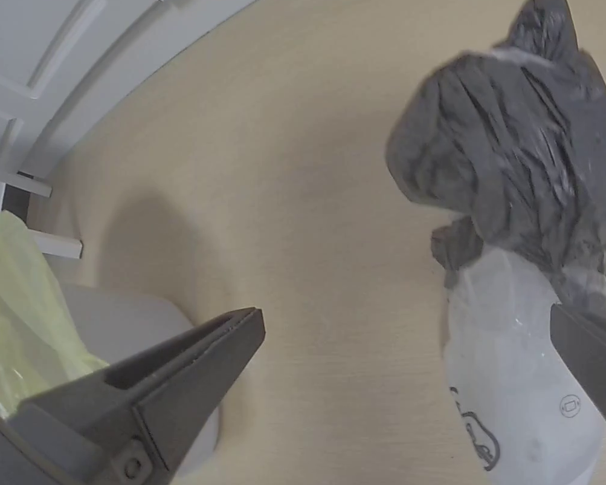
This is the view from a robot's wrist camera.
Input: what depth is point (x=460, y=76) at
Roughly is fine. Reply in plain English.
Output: Point (x=460, y=76) sits 3 inches from the camera.
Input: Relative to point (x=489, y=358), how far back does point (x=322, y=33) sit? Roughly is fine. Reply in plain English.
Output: The extra depth of point (x=322, y=33) over point (x=489, y=358) is 6 inches.
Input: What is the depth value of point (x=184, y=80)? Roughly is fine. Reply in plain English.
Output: The estimated depth of point (x=184, y=80) from the camera is 15 inches.
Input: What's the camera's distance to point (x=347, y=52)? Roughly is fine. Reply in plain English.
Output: Point (x=347, y=52) lies at roughly 9 inches from the camera.
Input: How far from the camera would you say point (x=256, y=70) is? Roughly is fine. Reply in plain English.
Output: Relative to the camera, point (x=256, y=70) sits at a depth of 12 inches.
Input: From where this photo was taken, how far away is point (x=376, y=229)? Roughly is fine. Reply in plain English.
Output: The distance from the camera to point (x=376, y=229) is 8 inches.
